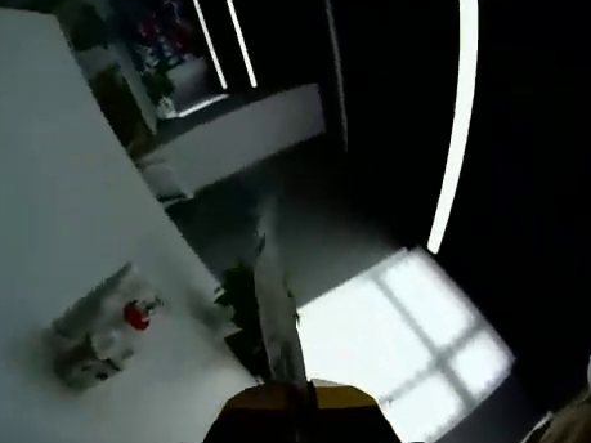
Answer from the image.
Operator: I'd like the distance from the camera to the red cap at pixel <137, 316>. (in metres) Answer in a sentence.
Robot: Along the camera's viewing axis, the red cap at pixel <137, 316> is 0.28 m out.
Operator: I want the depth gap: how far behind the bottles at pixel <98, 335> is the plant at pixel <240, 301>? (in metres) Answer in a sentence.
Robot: The difference in camera distance, the plant at pixel <240, 301> minus the bottles at pixel <98, 335>, is 0.78 m.
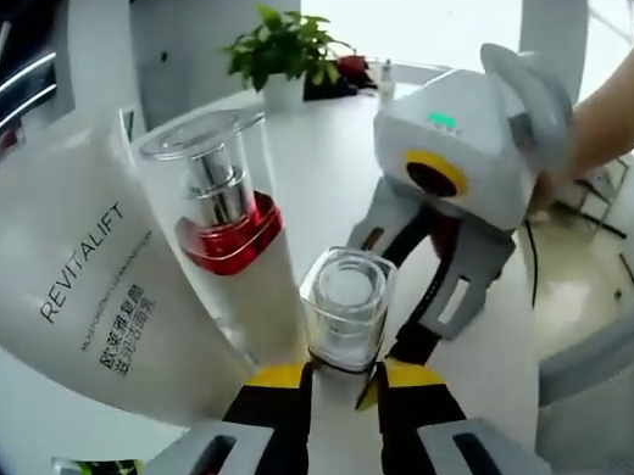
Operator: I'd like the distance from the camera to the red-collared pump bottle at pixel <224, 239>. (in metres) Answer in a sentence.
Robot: Along the camera's viewing axis, the red-collared pump bottle at pixel <224, 239> is 0.09 m out.
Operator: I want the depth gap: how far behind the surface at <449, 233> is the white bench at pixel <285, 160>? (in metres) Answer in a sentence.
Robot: The difference in camera distance, the white bench at pixel <285, 160> minus the surface at <449, 233>, is 0.31 m.
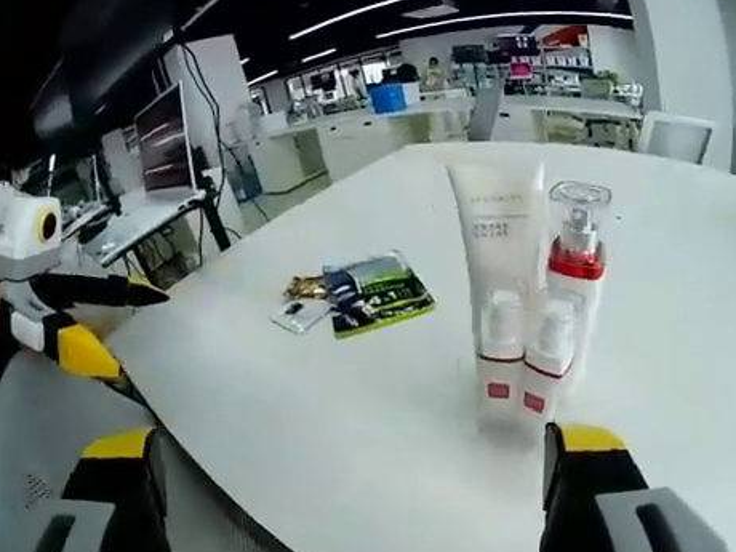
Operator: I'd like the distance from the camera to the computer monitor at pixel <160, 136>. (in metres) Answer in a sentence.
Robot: Along the camera's viewing axis, the computer monitor at pixel <160, 136> is 0.62 m out.
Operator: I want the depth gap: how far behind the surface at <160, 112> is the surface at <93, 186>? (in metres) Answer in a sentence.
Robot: The difference in camera distance, the surface at <93, 186> minus the surface at <160, 112>, is 0.49 m.
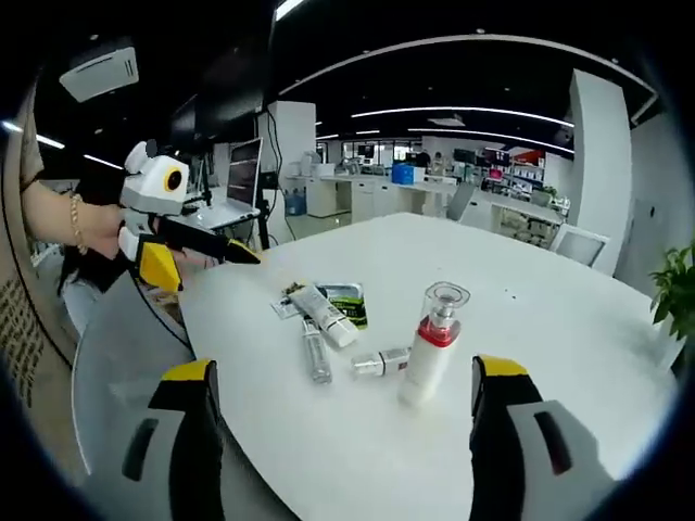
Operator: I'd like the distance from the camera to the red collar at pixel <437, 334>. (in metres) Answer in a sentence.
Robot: Along the camera's viewing axis, the red collar at pixel <437, 334> is 0.20 m out.
